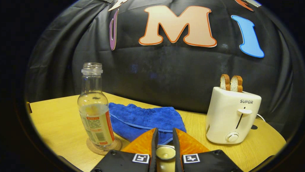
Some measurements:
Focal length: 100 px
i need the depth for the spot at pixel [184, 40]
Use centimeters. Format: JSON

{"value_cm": 37.3}

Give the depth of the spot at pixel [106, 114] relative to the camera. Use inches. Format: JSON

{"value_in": 6.2}

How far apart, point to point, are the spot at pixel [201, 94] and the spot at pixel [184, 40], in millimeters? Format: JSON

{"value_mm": 303}

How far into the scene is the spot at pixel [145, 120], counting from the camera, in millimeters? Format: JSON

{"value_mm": 284}

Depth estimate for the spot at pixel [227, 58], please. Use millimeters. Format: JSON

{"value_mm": 307}

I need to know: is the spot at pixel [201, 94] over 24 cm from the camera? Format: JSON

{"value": true}

